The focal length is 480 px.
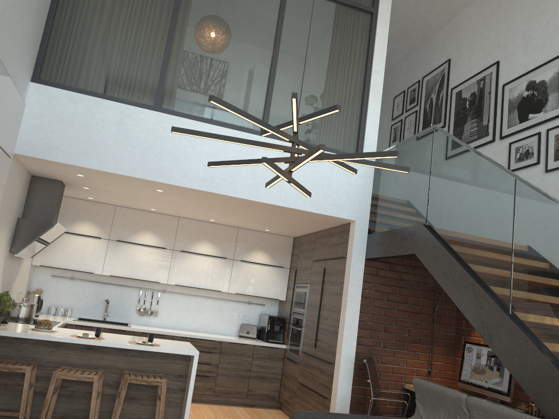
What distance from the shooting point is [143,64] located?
4907 mm

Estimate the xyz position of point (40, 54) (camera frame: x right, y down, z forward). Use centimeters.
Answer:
(-227, -147, 460)

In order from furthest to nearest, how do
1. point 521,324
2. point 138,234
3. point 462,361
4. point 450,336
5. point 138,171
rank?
point 138,234 → point 450,336 → point 462,361 → point 138,171 → point 521,324

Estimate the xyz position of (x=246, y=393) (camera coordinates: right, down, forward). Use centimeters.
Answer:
(-44, 246, 648)

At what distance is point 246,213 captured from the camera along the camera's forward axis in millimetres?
5810

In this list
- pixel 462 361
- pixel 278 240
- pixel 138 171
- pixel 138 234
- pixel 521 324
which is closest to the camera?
pixel 521 324

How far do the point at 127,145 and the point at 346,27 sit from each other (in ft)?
9.52

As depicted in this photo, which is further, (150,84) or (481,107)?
(481,107)

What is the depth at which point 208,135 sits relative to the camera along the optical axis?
235 cm

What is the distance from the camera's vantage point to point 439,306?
17.9 ft

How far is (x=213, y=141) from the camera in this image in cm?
496

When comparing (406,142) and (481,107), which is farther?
(481,107)

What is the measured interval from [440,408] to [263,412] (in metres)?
3.35

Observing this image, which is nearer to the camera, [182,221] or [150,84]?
[150,84]

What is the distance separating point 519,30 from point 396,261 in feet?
9.53

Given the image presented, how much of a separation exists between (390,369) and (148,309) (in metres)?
3.46

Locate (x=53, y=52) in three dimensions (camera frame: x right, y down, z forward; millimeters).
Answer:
(-2174, -1517, 4662)

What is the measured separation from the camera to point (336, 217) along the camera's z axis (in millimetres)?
5272

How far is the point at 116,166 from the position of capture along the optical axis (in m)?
4.64

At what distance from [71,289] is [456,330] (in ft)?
16.2

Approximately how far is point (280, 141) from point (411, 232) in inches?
66.4

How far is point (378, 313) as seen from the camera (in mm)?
5232

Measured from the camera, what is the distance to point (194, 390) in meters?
6.29
